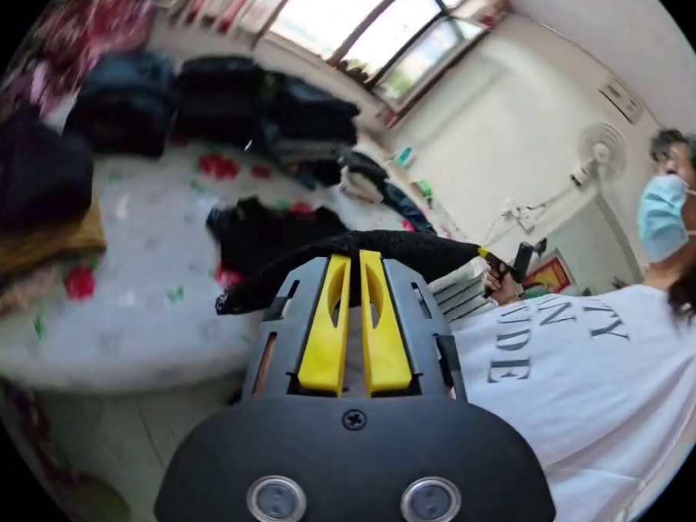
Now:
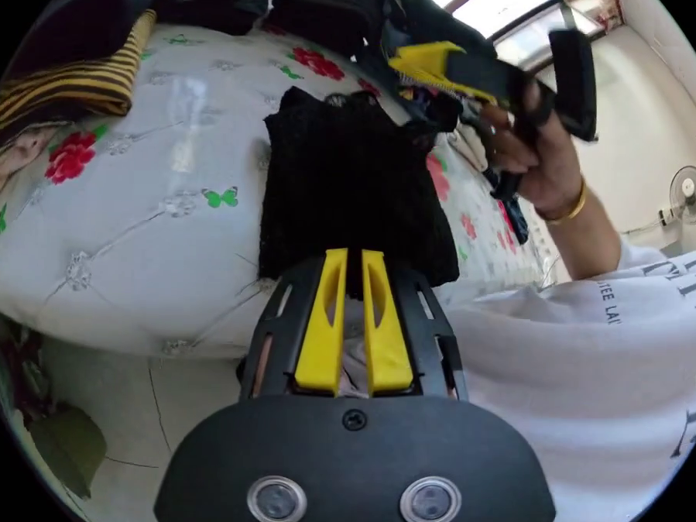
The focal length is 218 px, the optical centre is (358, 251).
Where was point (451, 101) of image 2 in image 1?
[330, 162]
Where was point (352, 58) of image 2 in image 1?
[245, 147]
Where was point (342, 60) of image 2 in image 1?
[237, 152]
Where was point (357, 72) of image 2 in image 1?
[251, 159]
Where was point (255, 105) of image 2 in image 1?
[177, 230]
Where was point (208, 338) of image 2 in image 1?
[183, 373]
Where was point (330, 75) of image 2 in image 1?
[229, 175]
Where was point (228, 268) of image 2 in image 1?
[184, 336]
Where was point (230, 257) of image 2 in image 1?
[184, 331]
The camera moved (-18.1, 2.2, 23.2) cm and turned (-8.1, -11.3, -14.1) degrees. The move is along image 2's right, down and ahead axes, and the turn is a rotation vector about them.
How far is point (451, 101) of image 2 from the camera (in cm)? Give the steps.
Same point in image 1: (330, 162)
Lens distortion: too large to triangulate
Depth by eye ≈ 69.1 cm
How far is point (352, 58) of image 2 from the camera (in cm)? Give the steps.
Same point in image 1: (245, 147)
Lens distortion: too large to triangulate
Depth by eye ≈ 65.6 cm
